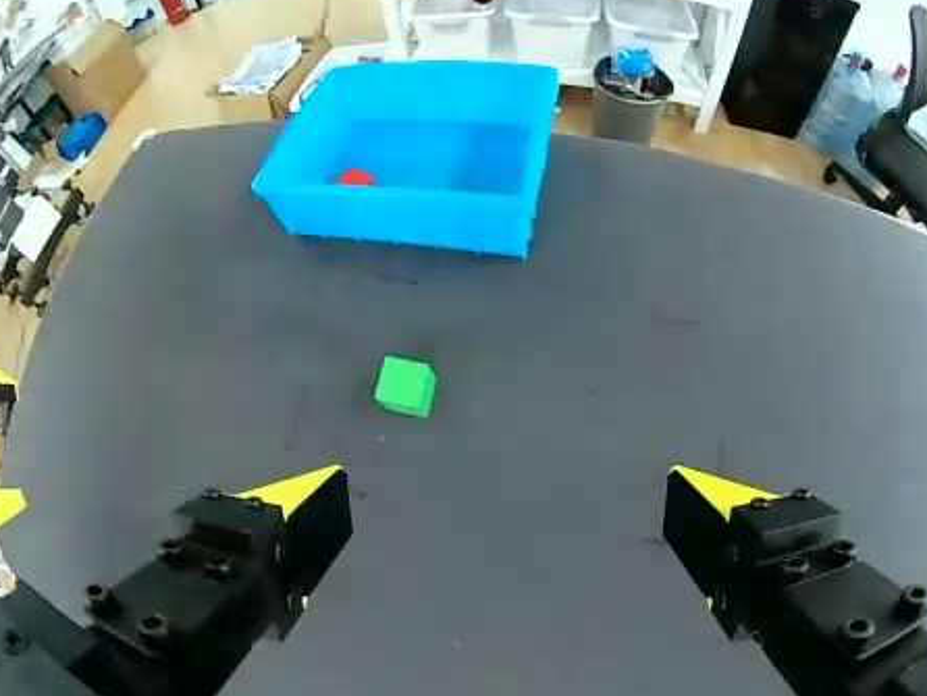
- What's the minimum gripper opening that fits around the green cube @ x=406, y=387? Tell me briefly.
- Approximately 3 centimeters.
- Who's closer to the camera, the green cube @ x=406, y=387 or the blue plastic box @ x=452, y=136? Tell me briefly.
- the green cube
